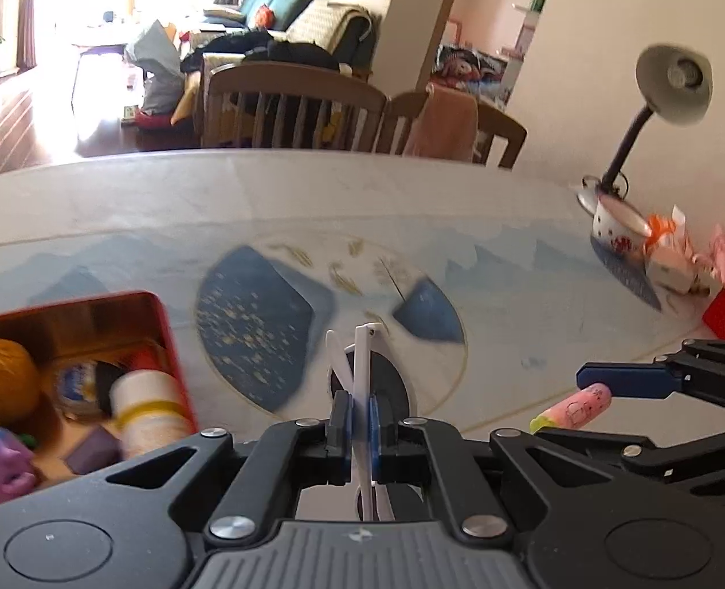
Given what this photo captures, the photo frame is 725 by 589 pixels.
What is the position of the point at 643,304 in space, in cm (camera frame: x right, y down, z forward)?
(42.6, 1.4, 55.0)

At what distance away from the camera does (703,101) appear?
0.469 metres

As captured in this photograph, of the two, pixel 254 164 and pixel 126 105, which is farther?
pixel 126 105

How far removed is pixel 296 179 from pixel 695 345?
490 mm

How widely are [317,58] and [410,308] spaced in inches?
69.09

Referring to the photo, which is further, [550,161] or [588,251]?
[550,161]

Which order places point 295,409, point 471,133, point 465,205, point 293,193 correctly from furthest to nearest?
point 471,133 > point 465,205 > point 293,193 > point 295,409

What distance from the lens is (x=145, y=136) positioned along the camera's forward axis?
2.169 metres

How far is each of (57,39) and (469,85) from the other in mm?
4100

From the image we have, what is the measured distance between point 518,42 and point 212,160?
3300 mm

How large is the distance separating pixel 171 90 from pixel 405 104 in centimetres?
167.8

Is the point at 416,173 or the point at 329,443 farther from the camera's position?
the point at 416,173

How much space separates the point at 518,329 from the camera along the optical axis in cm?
42.6

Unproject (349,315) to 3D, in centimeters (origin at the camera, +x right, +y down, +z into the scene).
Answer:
(-1.1, 1.9, 38.3)

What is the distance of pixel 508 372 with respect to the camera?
0.375 m

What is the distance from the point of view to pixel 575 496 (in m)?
0.062

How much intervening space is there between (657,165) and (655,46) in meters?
0.451

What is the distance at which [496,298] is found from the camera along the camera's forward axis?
45.8 centimetres

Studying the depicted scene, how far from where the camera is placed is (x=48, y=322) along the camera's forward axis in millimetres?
230

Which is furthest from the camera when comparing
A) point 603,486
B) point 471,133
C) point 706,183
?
point 471,133

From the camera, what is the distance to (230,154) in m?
0.562

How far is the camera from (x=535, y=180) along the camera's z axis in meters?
0.803

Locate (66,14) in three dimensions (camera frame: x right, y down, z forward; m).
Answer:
(-2.968, -2.843, 2.839)
